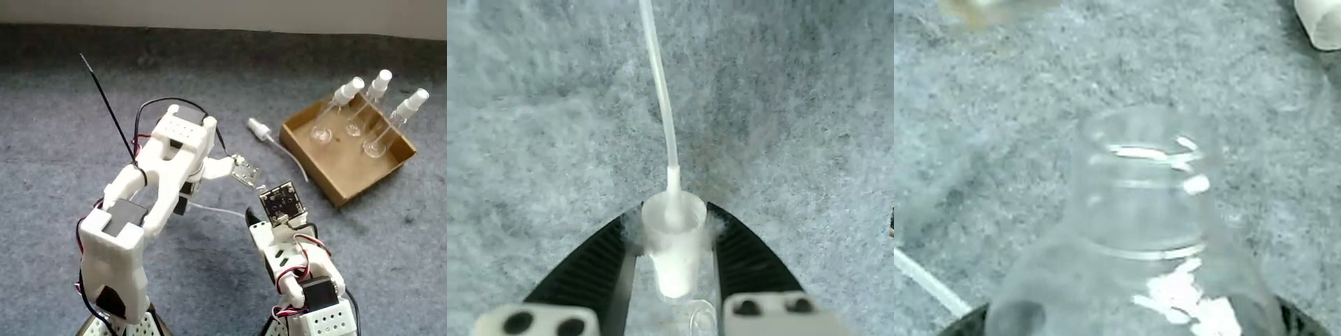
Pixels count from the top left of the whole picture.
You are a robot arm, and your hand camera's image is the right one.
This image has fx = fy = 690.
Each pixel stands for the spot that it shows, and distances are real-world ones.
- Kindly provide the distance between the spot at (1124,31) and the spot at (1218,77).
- about 3.4 centimeters
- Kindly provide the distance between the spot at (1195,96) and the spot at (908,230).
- about 9.4 centimeters
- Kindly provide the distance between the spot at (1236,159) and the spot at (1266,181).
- about 1.1 centimeters
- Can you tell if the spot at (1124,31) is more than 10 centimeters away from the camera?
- yes
